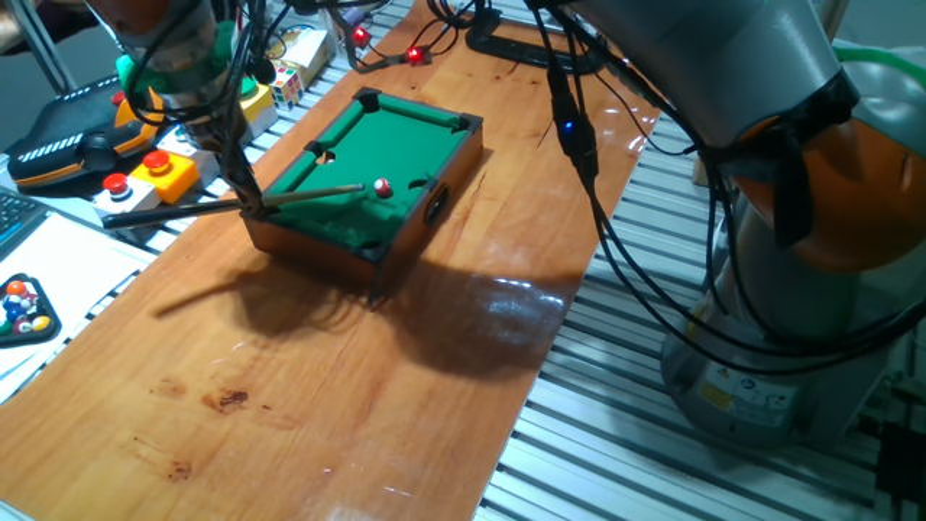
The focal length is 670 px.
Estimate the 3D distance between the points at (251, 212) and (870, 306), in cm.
73.4
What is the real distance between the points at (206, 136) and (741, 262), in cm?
61.4
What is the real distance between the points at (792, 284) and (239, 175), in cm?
62.9
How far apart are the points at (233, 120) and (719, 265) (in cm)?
57.8
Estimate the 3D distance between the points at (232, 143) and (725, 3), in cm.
57.1
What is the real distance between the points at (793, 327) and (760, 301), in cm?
3.9
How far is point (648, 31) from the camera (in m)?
0.496
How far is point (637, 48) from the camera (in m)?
0.516
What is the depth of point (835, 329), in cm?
64.8
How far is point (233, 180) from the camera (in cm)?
80.6
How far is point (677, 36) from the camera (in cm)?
49.0
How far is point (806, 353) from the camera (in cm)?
65.9
